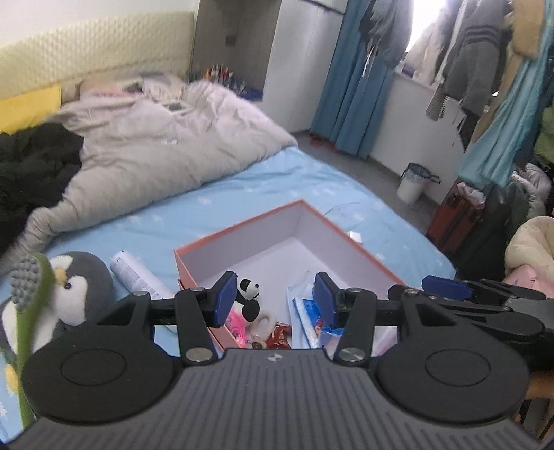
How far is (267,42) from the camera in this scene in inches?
61.16

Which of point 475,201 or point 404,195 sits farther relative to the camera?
point 404,195

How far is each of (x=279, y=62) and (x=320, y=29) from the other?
495 mm

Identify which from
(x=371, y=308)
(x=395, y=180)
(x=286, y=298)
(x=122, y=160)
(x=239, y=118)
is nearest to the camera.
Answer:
(x=371, y=308)

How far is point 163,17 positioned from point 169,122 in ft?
3.844

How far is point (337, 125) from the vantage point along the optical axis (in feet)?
7.482

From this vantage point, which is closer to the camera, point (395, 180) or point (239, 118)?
point (239, 118)

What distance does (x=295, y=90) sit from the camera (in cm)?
199.5

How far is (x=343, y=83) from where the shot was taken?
6.778ft

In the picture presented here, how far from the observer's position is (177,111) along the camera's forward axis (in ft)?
3.153

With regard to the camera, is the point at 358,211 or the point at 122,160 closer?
the point at 122,160

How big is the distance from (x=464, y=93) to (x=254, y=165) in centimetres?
89.2

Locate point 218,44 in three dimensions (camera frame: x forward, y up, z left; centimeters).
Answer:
(168.7, 137.0, 46.1)

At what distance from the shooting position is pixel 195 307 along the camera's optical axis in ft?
0.284

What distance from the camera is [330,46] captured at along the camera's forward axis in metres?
1.890

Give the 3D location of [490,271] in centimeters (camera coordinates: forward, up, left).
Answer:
(113.5, -31.8, -127.9)

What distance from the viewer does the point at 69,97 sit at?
109.8 cm

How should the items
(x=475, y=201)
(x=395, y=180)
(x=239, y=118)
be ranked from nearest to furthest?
(x=239, y=118) → (x=475, y=201) → (x=395, y=180)

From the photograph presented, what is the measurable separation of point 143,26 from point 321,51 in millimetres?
1431

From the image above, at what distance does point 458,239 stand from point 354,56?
1.688 m

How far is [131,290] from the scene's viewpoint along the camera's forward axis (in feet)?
1.387

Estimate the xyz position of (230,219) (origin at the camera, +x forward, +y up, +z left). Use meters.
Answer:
(0.657, -0.003, 0.119)

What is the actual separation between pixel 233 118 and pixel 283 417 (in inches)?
43.35
